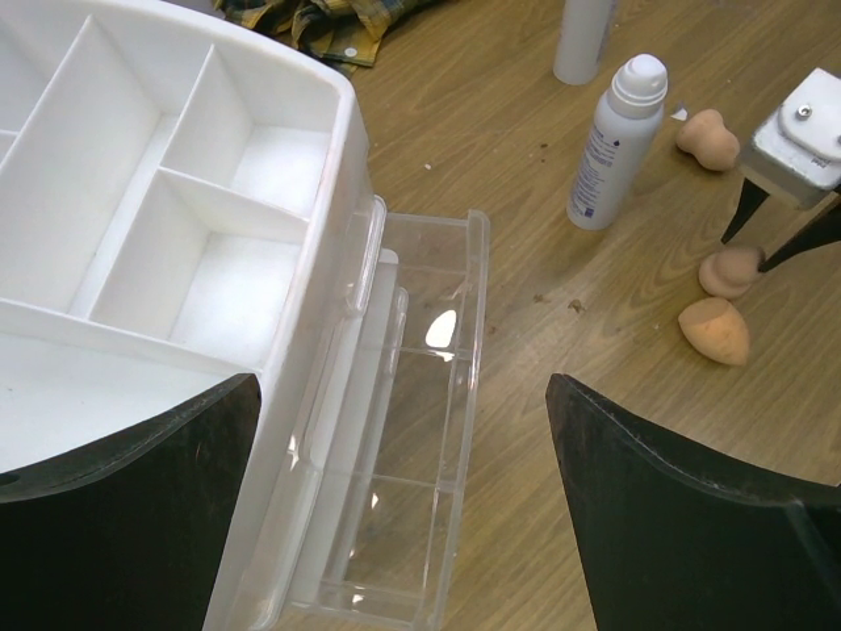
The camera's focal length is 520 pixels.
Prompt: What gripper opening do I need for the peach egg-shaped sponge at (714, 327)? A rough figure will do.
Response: Close to 0.04 m.

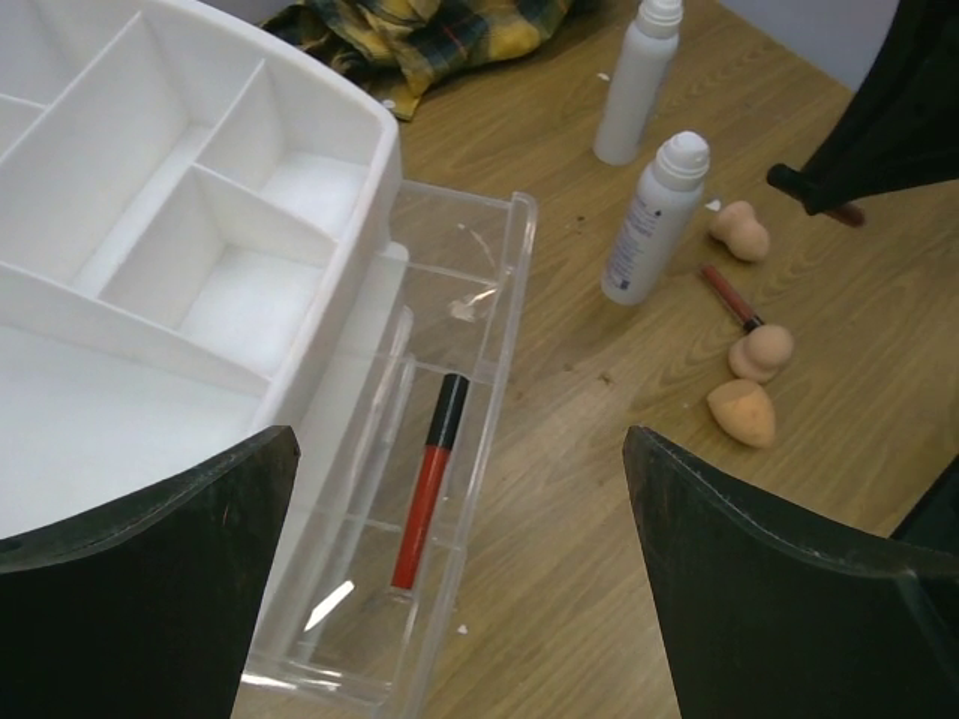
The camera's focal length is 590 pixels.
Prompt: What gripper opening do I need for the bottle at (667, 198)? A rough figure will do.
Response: Close to 0.04 m.

